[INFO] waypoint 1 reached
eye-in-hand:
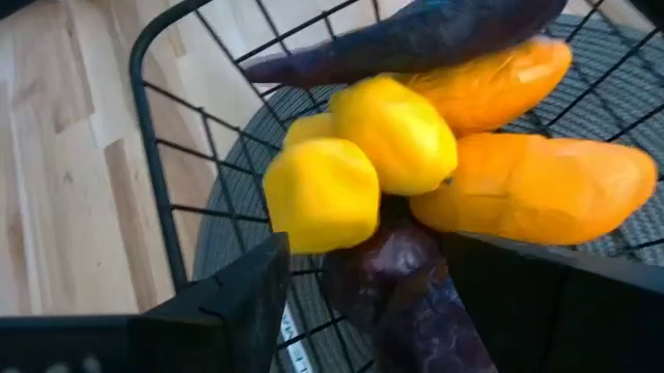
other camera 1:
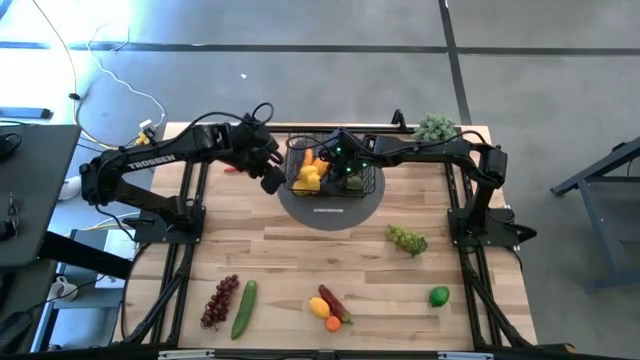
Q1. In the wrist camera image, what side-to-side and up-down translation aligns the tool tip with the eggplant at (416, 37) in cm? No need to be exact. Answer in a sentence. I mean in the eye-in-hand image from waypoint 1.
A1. Go 2 centimetres to the right and 7 centimetres up.

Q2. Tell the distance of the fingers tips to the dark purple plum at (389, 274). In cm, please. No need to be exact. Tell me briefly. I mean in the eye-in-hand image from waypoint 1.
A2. Something like 5 centimetres.

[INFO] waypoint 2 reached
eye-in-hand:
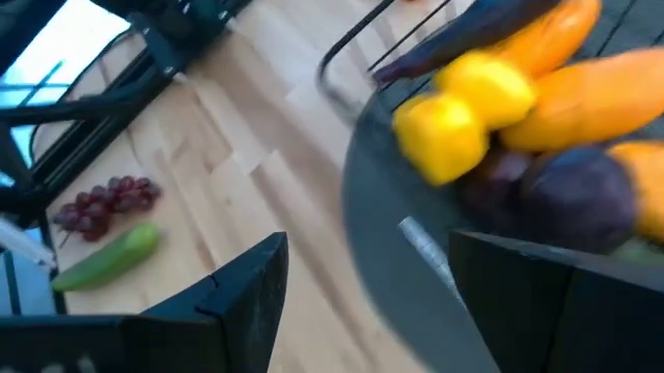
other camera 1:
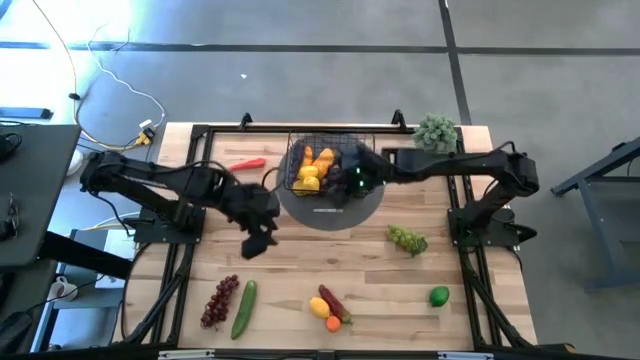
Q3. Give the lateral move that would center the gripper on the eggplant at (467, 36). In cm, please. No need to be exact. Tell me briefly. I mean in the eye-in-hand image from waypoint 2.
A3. Roughly 8 centimetres to the right.

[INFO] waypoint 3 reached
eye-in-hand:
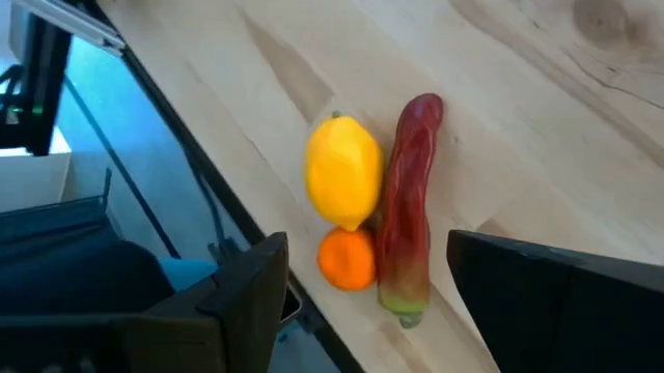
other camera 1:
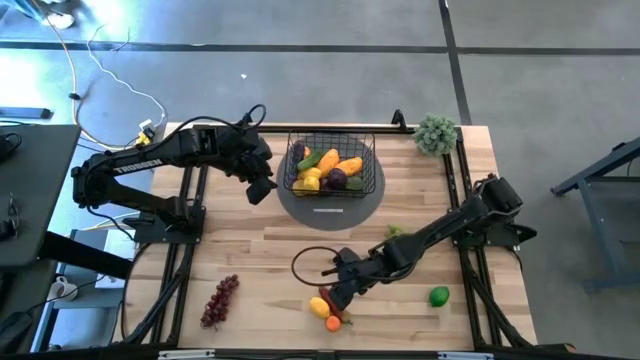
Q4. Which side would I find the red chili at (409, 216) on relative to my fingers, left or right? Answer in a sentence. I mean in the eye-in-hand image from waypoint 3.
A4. For the red chili at (409, 216), it's right.

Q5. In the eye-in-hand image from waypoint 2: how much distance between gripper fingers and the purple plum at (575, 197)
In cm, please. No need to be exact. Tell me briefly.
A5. My estimate: 14 centimetres.

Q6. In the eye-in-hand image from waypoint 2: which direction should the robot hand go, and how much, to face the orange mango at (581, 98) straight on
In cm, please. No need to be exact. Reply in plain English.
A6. 15 centimetres to the right and 3 centimetres up to line up with the orange mango at (581, 98).

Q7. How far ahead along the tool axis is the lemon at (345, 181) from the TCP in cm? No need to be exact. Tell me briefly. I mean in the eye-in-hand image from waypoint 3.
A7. 8 centimetres ahead.

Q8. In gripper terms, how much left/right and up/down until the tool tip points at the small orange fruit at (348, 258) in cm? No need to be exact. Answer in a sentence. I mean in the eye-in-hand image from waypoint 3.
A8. Jog 0 centimetres to the left and 6 centimetres down.

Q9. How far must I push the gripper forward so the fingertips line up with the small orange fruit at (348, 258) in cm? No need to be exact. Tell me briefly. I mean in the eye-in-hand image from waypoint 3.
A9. Estimated 8 centimetres.

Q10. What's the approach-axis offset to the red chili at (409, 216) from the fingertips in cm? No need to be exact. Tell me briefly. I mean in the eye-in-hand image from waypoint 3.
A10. Looks like 7 centimetres.

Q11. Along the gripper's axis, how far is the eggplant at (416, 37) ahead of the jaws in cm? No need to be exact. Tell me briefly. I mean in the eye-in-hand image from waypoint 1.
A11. Approx. 7 centimetres.

